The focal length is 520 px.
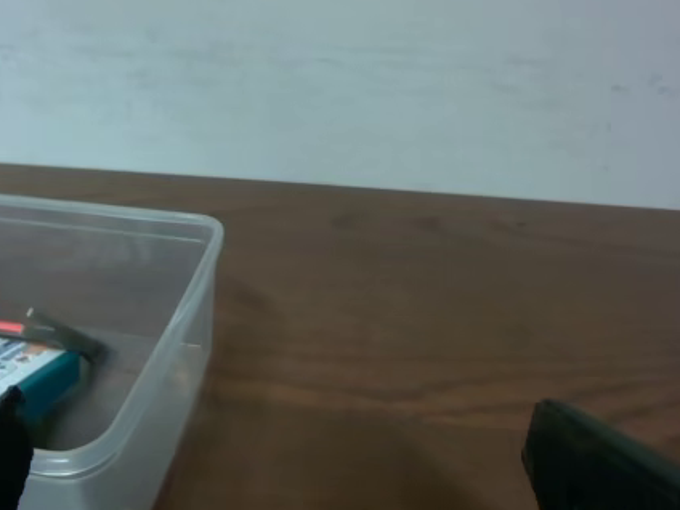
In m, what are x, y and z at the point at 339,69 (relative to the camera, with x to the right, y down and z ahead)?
(-0.002, -0.189, 0.533)

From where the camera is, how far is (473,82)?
1.811 ft

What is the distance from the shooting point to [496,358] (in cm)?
38.9

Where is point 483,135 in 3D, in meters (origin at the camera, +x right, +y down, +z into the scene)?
(0.152, -0.129, 0.583)

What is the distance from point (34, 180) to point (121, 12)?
0.223 m

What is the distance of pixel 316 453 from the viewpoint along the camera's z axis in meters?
0.299

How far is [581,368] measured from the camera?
1.276ft

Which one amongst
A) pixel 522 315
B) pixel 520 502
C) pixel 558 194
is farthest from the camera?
pixel 558 194

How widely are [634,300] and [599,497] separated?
0.443m

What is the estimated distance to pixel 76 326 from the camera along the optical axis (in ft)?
1.166

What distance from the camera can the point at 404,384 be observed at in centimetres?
35.6

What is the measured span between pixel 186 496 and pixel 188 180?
41.6cm

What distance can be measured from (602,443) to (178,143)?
56.2cm

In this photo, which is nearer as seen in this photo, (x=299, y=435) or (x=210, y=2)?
(x=299, y=435)

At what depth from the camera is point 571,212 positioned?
0.618 metres

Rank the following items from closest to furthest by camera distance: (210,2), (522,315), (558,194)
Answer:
(522,315)
(210,2)
(558,194)

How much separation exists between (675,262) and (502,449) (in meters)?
0.331

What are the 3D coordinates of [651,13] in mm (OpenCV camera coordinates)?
(291, -228, 529)

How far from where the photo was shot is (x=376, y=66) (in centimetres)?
53.3

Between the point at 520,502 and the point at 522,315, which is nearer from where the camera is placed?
the point at 520,502

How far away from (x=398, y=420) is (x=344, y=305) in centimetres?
12.0

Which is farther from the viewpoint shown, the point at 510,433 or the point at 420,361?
the point at 420,361

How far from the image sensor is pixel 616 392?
37.2cm
